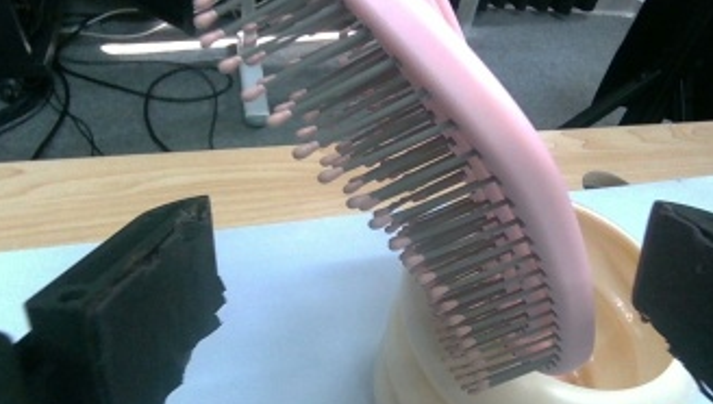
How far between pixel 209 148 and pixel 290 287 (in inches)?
43.20

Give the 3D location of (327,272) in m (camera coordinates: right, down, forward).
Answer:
(-0.016, 0.040, 0.267)

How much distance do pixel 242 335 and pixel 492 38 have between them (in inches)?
78.75

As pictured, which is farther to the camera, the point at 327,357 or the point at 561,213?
the point at 327,357

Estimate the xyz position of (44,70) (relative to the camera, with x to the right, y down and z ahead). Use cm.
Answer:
(-82.3, -34.8, 128.9)

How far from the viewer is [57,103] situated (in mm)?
1324

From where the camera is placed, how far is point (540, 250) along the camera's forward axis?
0.214 feet

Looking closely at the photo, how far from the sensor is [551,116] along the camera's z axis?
1593mm

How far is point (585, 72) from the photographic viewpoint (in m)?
1.867

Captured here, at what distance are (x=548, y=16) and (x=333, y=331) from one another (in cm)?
240.1

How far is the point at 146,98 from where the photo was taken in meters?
1.388

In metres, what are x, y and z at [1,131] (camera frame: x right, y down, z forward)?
(-0.883, -0.176, 1.219)

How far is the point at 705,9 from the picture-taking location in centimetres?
111.8

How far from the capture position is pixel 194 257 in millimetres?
83

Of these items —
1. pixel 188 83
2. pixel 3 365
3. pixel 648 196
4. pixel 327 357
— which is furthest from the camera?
pixel 188 83

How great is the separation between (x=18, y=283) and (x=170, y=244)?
0.704ft

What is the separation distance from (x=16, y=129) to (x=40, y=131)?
5.7 cm

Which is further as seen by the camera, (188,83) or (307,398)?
(188,83)

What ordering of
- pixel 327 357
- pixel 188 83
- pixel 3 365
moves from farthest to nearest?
1. pixel 188 83
2. pixel 327 357
3. pixel 3 365

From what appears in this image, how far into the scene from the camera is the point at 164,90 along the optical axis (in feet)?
4.682

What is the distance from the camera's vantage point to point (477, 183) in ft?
0.195

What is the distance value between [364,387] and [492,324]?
0.506ft
